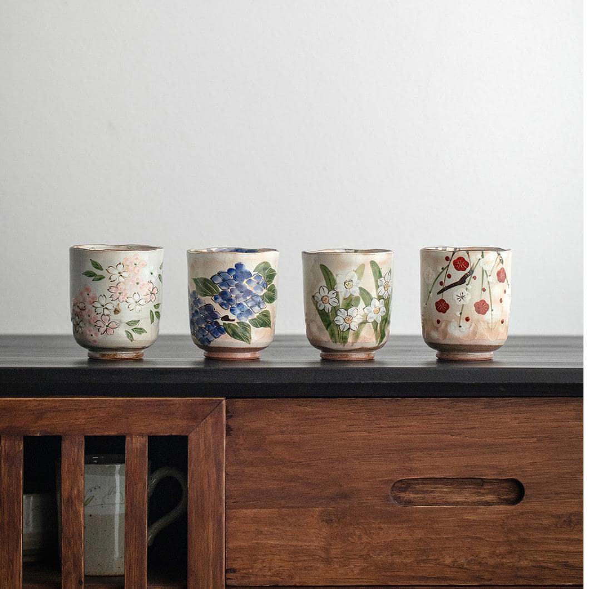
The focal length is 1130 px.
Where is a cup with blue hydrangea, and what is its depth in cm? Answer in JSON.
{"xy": [232, 300], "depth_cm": 87.0}
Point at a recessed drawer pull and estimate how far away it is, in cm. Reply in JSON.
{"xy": [456, 491], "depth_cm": 85.0}
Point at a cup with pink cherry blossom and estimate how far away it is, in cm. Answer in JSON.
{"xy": [115, 298], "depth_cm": 86.5}
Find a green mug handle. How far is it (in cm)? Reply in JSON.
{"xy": [173, 511], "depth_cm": 86.6}
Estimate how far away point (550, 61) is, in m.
1.140
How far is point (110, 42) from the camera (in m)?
1.120
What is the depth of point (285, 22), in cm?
112.6
